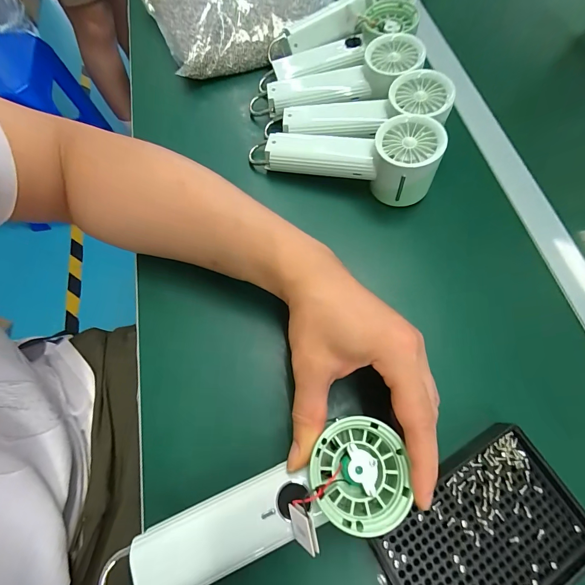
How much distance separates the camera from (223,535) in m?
0.19

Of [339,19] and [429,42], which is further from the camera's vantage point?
[429,42]

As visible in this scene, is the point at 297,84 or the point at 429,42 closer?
the point at 297,84

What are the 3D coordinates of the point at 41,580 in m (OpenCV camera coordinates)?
(-0.206, 0.237, 0.258)

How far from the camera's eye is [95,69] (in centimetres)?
98.3

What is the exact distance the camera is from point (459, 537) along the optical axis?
0.701 ft

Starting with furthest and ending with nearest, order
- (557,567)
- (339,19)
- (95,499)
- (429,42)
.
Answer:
1. (429,42)
2. (339,19)
3. (95,499)
4. (557,567)

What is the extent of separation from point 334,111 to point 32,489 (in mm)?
454

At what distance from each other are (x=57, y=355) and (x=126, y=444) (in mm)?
141

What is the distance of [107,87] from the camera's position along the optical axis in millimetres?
1011

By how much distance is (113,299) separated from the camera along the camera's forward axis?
4.579 feet

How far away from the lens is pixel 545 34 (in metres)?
0.96

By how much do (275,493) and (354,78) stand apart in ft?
1.34

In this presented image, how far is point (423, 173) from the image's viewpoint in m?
0.29

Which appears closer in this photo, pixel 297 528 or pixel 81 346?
pixel 297 528

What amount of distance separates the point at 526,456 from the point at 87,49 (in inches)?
52.47

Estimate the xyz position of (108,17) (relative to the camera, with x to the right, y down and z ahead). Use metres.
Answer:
(-0.533, -0.795, 0.908)

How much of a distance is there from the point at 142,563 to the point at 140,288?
0.21 meters

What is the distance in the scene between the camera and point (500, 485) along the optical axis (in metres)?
0.22

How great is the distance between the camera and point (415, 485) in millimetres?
182

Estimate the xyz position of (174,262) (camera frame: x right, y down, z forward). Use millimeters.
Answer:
(-112, -29, 300)

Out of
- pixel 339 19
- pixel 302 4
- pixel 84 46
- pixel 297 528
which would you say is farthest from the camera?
pixel 84 46

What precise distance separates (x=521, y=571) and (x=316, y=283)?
0.761ft
